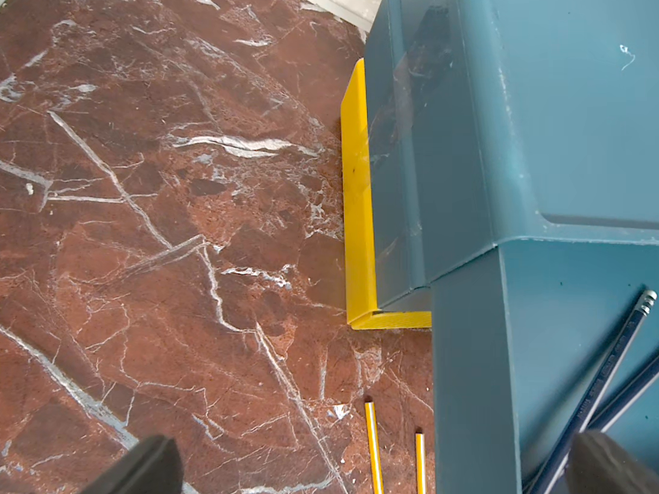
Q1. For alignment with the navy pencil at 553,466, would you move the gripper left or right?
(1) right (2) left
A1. (1)

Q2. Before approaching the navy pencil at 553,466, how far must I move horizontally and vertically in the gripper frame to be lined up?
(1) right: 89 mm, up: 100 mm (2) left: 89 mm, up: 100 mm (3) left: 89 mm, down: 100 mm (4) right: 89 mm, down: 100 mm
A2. (4)

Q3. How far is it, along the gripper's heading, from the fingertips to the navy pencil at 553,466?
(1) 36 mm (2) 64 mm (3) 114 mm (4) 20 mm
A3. (2)

